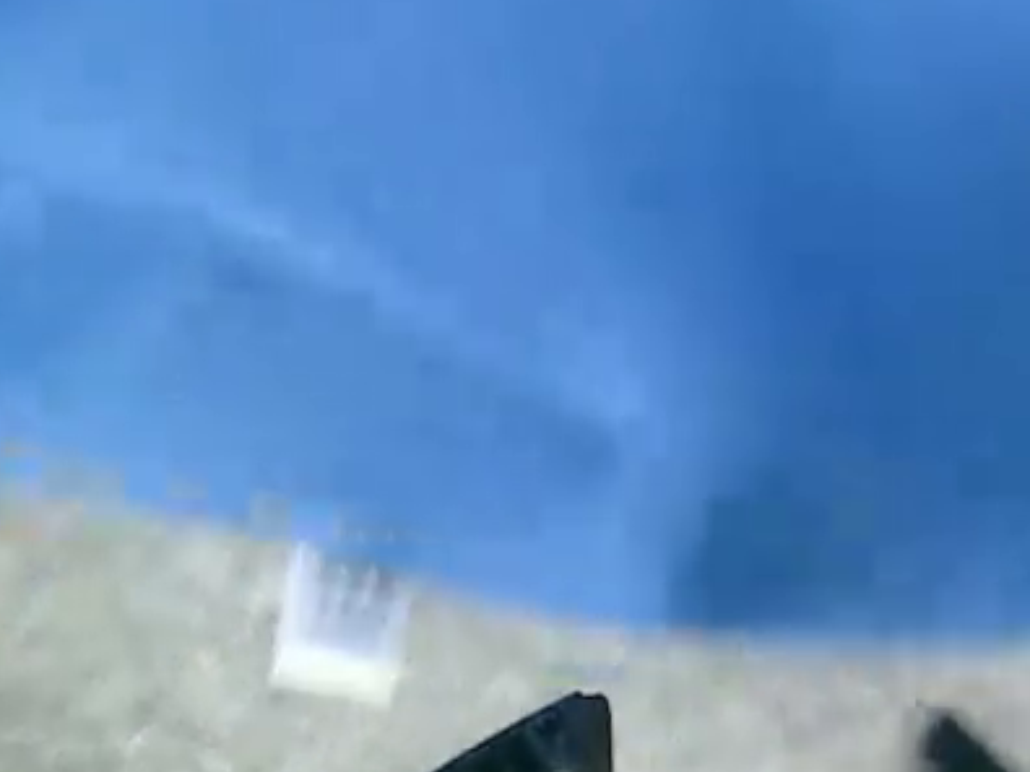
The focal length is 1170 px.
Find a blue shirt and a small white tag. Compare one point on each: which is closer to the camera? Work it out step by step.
Blue shirt: pixel (615, 253), depth ≈ 11.9 cm
Small white tag: pixel (342, 619), depth ≈ 16.6 cm
Comparison: 11.9 < 16.6
Closer: blue shirt
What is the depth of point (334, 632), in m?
0.168
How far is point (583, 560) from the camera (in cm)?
15.0
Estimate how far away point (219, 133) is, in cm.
11.6
